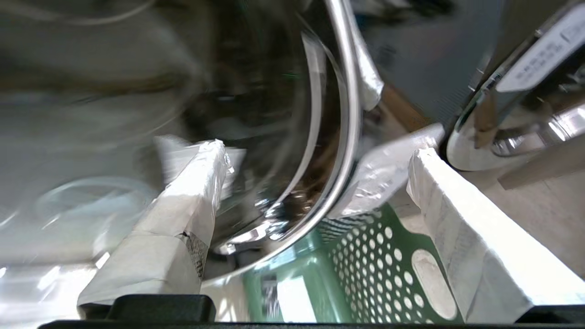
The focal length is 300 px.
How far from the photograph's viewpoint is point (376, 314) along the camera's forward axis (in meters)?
0.533

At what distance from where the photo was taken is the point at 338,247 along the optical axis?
62.3 cm

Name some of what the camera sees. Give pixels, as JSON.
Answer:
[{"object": "green laundry basket", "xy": [375, 256]}]

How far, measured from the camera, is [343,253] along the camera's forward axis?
0.609 metres
